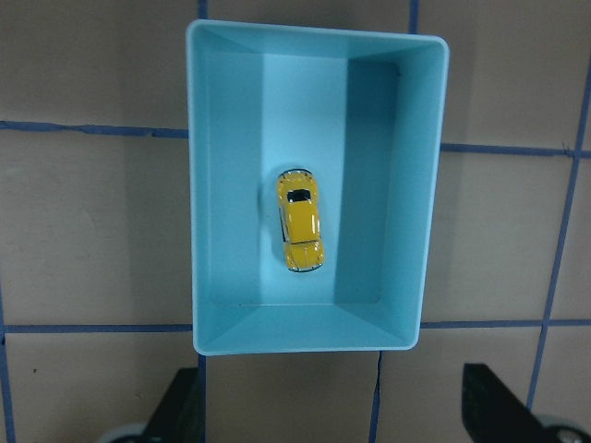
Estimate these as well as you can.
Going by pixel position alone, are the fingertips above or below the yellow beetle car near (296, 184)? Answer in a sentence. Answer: The fingertips appear below the yellow beetle car near (296, 184) in the shot.
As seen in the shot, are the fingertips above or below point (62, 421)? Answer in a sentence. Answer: The fingertips appear above point (62, 421) in the shot.
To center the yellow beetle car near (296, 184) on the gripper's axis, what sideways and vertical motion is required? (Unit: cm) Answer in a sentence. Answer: Move the gripper 1.4 centimetres to the left and 6.3 centimetres up.
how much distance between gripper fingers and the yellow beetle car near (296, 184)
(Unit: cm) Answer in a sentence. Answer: The Euclidean distance from the gripper fingertips to the yellow beetle car near (296, 184) is 34.4 centimetres.
